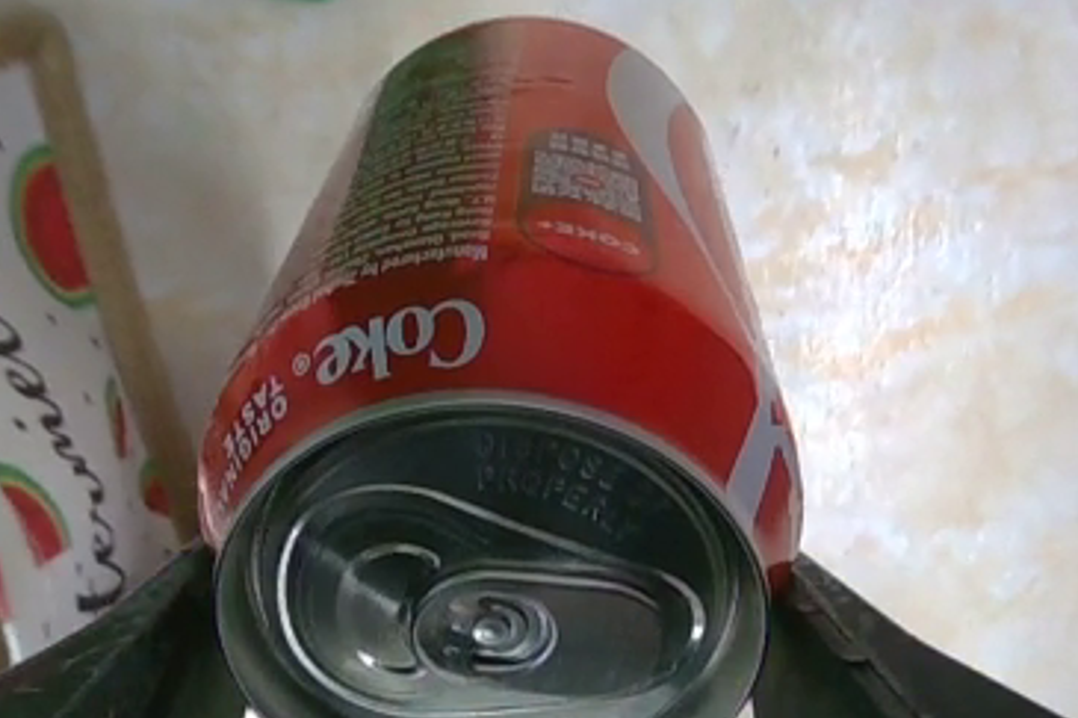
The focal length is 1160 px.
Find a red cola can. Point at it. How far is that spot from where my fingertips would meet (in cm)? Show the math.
Where the fingertips would meet: at (516, 554), depth ≈ 14.9 cm
Red cola can: at (503, 483), depth ≈ 11.3 cm
Ahead = object depth − fingertip depth = 11.3 − 14.9 = -3.6 cm
Right of the fingertips ≈ 0.0 cm
Down from the fingertips ≈ -1.2 cm
Straight-line distance = √(ahead² + right² + down²) = √((-3.6)² + 0.0² + (-1.2)²) = 3.8 cm
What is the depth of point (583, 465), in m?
0.112
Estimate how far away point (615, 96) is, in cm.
16.4
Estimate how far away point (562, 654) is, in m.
0.120
